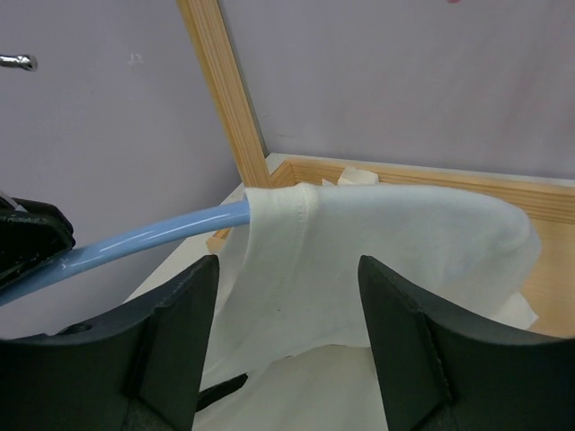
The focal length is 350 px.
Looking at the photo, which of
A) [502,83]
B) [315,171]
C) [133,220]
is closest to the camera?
[502,83]

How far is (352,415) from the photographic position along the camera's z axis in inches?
13.23

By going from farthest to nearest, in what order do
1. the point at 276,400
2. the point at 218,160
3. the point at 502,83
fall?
the point at 218,160 > the point at 502,83 > the point at 276,400

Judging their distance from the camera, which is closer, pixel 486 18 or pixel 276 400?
pixel 276 400

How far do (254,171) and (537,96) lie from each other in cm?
40.6

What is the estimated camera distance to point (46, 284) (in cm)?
11.9

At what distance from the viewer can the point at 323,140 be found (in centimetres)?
70.1

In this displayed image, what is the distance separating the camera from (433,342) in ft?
0.240

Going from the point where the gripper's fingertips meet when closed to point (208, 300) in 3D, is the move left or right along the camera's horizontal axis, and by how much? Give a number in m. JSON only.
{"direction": "left", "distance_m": 0.030}

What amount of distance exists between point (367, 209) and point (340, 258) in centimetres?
2.9

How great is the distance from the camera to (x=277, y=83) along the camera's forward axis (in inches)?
26.28

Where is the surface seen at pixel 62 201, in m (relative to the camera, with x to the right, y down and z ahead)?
(-0.309, -0.024, 0.472)

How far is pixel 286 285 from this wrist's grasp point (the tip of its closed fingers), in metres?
0.031

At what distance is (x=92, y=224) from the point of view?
51.4 centimetres

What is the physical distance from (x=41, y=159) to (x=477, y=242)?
49.5 centimetres

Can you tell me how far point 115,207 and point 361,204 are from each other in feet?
1.577

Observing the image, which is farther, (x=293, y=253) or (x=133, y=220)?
(x=133, y=220)

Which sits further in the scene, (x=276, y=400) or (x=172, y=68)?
(x=172, y=68)

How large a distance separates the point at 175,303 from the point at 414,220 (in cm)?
12.9

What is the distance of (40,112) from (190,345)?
1.496 ft

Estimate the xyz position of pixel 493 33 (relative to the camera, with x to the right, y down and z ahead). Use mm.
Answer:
(265, -243, 454)

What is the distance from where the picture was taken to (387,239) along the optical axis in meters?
0.183

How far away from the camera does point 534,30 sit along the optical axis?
1.420 ft

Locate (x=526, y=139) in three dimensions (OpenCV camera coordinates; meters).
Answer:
(0.350, -0.119, 0.518)

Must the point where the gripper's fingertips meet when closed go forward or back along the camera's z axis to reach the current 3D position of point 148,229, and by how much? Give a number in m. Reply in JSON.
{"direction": "back", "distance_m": 0.021}

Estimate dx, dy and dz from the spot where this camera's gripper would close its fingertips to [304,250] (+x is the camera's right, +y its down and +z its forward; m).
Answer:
(0.008, -0.005, 0.015)

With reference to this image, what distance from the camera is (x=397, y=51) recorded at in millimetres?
526
